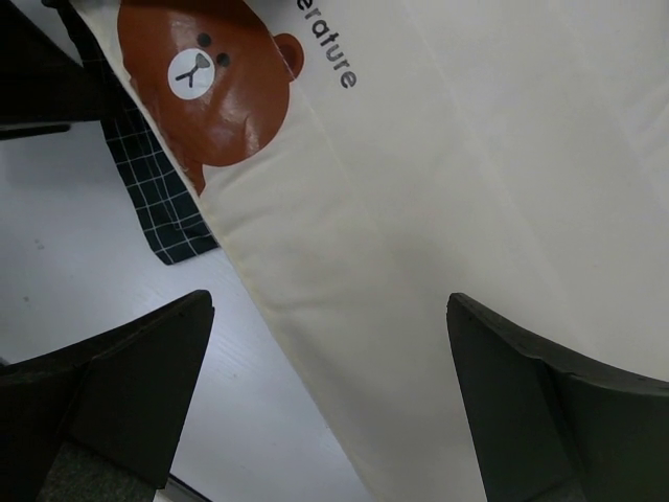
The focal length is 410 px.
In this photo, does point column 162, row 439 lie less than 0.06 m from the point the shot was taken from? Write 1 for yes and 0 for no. 0
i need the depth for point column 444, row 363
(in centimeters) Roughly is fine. 21
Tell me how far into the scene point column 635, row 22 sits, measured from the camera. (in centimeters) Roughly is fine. 20
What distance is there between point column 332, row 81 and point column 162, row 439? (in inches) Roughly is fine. 6
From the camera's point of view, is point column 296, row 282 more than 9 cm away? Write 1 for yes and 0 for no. 1
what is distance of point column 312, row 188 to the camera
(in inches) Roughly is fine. 8
